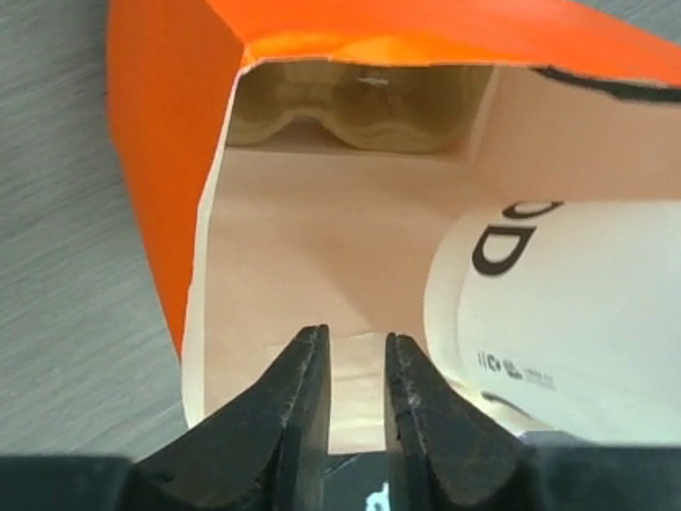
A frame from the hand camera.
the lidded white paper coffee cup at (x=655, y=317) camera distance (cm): 16.4
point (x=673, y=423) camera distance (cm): 16.1
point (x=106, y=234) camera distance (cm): 40.3
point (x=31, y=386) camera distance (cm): 39.6
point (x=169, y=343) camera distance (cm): 42.4
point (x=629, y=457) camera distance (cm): 3.4
